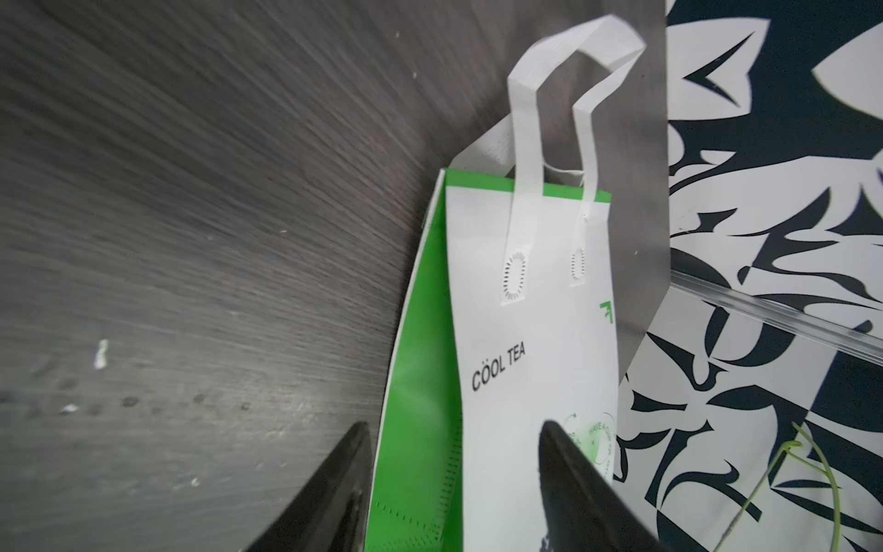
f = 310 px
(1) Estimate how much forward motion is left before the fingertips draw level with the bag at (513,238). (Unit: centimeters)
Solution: About 9.7 cm
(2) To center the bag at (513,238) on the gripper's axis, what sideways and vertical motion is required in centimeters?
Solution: Right by 3.5 cm, up by 2.3 cm
